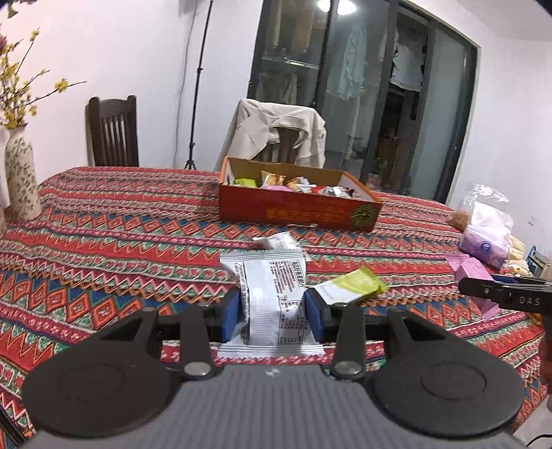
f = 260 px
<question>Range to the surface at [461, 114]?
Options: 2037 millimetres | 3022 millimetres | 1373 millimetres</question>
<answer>2037 millimetres</answer>
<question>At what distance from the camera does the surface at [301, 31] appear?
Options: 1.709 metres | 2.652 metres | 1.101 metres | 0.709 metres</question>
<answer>1.709 metres</answer>
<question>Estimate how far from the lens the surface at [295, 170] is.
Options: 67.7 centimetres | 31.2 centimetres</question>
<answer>67.7 centimetres</answer>
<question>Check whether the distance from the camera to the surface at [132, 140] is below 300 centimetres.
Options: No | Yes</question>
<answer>Yes</answer>
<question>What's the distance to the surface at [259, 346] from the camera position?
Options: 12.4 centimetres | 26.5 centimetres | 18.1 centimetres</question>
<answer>12.4 centimetres</answer>
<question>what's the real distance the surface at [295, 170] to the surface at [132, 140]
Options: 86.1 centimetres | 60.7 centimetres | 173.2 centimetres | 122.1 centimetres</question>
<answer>86.1 centimetres</answer>
